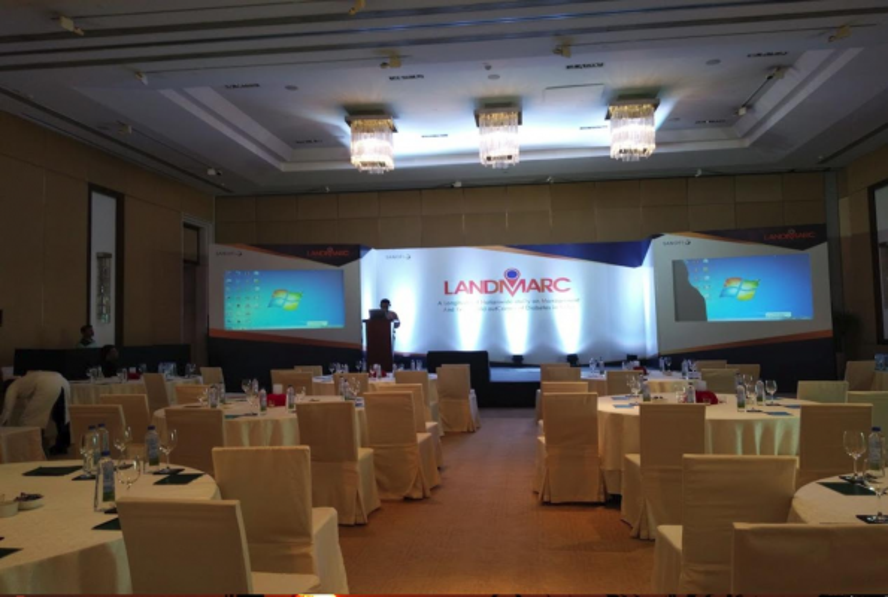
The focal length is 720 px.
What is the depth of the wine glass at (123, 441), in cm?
374.2
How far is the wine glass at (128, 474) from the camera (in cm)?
352.9
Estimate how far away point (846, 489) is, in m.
3.102
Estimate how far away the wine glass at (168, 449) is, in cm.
365.0
